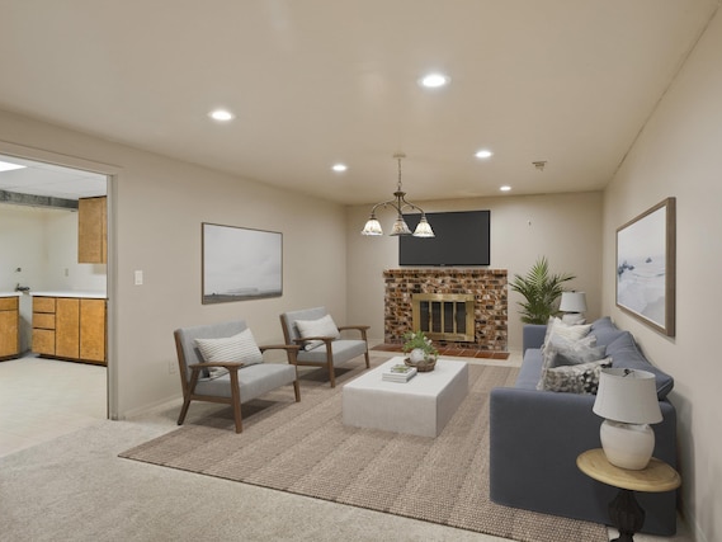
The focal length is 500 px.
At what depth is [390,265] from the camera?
27.4 feet

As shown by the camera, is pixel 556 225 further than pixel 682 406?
Yes

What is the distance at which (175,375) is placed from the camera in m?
4.90

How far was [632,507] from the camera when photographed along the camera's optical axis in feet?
7.15

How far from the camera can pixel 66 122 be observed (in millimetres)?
3667

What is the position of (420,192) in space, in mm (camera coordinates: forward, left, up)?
(7179, -853, 1128)

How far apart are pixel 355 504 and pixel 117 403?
2528 mm

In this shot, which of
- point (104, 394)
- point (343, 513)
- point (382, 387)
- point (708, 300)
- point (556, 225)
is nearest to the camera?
point (708, 300)

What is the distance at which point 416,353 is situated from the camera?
15.4 ft

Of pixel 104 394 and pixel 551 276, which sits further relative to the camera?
pixel 551 276

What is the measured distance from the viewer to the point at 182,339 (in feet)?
13.4

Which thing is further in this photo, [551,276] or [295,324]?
[551,276]

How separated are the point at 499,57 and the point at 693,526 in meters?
2.51

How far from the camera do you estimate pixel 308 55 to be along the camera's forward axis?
2.57 meters

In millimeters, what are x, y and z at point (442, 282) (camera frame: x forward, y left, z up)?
(8031, -1299, -183)

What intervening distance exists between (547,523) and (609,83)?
2.49 metres

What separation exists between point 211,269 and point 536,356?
342 cm

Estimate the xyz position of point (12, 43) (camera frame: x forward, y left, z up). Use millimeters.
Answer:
(2392, 1691, 1100)

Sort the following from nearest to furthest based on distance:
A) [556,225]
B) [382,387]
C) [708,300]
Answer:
[708,300], [382,387], [556,225]

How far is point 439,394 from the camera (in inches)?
154

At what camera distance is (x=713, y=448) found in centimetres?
217

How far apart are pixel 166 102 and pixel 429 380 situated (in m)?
3.00

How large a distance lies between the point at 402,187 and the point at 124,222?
11.9 ft
